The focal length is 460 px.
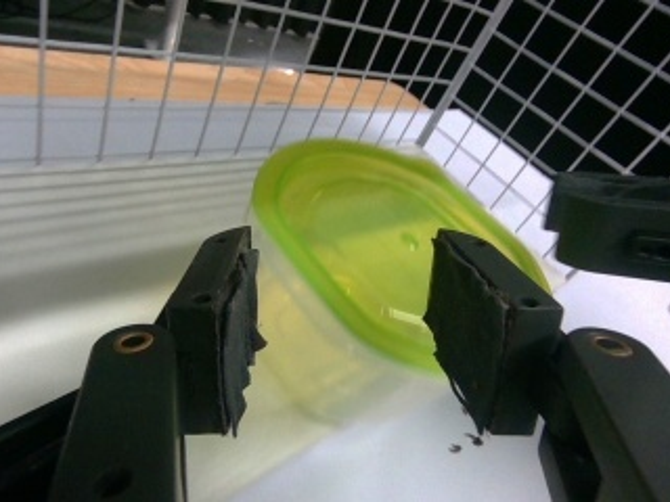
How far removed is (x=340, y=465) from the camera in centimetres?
16.8

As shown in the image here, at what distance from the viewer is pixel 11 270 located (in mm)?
148

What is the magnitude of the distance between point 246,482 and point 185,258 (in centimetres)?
9.1

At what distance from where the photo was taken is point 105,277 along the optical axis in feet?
0.53

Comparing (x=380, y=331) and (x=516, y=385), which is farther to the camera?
(x=380, y=331)

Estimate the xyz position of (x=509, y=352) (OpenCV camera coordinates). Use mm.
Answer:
(27, 15, 71)

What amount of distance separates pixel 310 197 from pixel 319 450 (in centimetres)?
9.3

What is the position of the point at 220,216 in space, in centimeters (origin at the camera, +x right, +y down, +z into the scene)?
(-5.5, -1.7, 21.5)

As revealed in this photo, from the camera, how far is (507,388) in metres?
0.07

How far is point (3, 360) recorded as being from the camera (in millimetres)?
127

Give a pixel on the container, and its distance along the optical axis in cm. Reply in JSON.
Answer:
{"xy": [382, 260], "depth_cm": 15.5}

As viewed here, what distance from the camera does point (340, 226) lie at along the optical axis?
0.516 feet

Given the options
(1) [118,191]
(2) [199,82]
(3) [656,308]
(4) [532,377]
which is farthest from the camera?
(3) [656,308]

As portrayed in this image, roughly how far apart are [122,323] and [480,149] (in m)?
0.40

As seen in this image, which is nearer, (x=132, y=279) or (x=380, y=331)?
(x=380, y=331)

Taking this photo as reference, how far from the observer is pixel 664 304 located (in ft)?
1.28

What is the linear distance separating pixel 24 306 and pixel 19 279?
0.01m

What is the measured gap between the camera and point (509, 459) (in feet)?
0.67
